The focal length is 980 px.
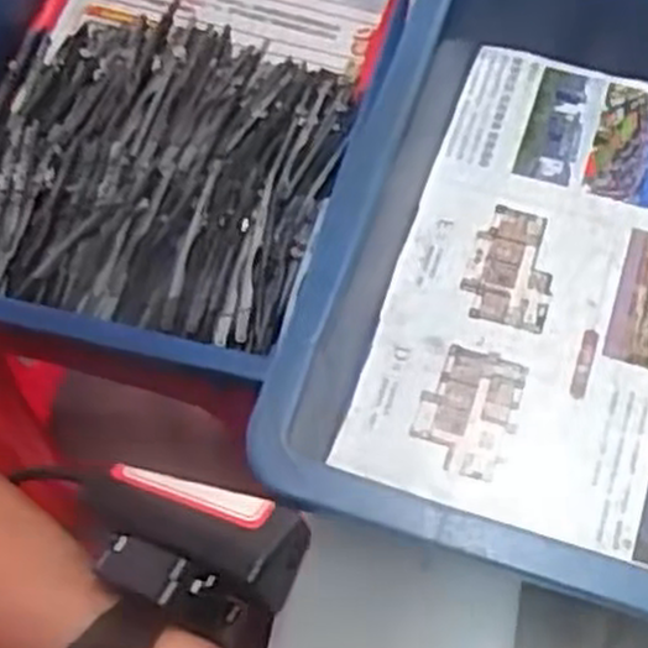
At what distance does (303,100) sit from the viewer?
0.633 meters

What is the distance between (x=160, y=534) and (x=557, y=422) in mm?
176

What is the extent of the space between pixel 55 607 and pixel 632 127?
0.334 m

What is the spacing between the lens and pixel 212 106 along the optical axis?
63.2 centimetres

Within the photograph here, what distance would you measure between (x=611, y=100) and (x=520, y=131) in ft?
0.163

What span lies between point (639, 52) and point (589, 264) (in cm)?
11.3

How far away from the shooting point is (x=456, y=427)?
0.399 m

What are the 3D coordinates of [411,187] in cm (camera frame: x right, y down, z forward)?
(4.1, -6.2, 45.7)

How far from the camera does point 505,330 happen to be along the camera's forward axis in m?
0.419

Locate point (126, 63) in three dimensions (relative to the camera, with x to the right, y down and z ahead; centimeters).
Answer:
(-12.3, -16.3, 65.2)

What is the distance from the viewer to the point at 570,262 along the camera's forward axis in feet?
1.425

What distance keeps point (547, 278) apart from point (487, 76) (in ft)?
0.394

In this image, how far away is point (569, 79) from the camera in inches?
19.04

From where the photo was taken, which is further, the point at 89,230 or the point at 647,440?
the point at 89,230

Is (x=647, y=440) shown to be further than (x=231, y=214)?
No

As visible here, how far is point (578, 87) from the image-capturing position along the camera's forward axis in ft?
1.580

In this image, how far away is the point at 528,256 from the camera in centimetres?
43.6

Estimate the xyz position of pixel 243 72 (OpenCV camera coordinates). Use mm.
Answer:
(-49, -156, 634)

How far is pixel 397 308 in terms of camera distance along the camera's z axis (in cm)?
42.7

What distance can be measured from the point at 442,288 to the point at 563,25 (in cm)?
14.6
